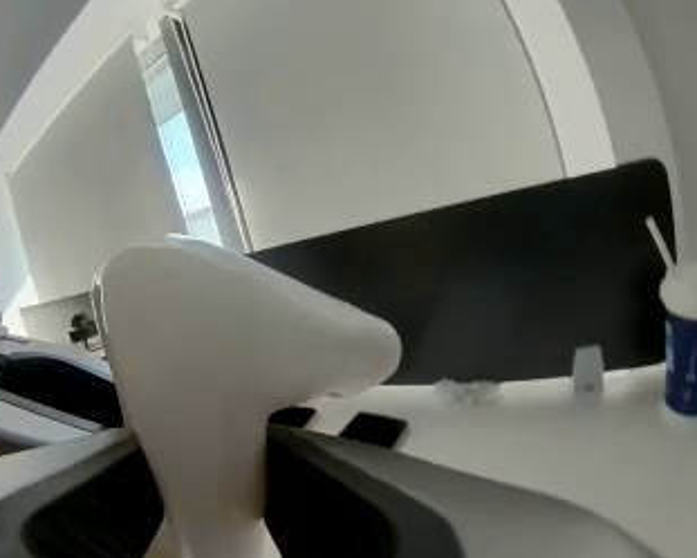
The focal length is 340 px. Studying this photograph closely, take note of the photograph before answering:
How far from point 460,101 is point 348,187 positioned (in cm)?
27.8

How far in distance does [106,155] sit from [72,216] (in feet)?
1.137

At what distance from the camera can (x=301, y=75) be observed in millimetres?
677

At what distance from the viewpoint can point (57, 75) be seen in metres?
0.698

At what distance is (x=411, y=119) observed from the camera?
65.6 cm

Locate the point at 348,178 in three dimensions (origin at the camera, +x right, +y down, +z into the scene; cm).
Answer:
(0.6, -21.3, 72.3)

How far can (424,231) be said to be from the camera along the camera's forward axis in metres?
0.440

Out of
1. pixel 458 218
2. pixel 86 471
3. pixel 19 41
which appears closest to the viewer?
pixel 86 471

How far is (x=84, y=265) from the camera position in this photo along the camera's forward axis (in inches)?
40.18

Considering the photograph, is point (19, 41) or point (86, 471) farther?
point (19, 41)

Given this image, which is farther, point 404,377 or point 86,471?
point 404,377

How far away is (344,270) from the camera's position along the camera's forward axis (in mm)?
487

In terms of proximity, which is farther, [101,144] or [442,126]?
[101,144]

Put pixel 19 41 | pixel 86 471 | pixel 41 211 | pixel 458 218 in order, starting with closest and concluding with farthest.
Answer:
pixel 86 471 → pixel 458 218 → pixel 19 41 → pixel 41 211

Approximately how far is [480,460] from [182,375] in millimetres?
384

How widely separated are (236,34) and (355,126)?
15.16 inches

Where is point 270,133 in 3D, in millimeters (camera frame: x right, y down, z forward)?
(-167, -341, 736)

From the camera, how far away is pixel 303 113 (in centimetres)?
70.3

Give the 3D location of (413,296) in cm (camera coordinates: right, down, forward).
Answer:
(8.6, 2.4, 46.9)

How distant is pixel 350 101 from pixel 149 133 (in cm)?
56.4

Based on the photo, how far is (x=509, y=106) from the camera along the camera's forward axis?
604 mm

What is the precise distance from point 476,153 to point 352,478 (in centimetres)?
68.1

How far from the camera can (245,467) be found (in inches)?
3.51
